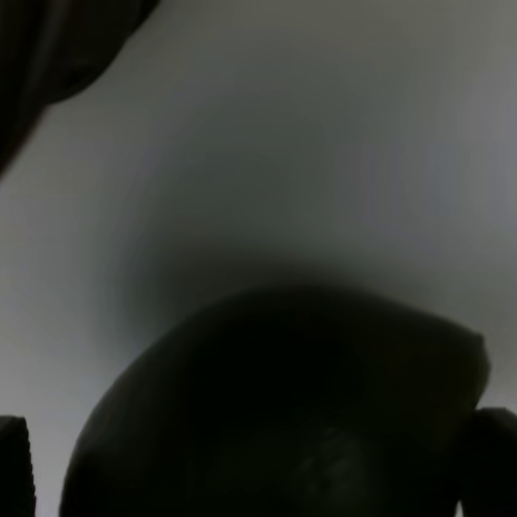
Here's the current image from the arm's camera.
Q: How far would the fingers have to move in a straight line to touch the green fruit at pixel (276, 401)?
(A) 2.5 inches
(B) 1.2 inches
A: B
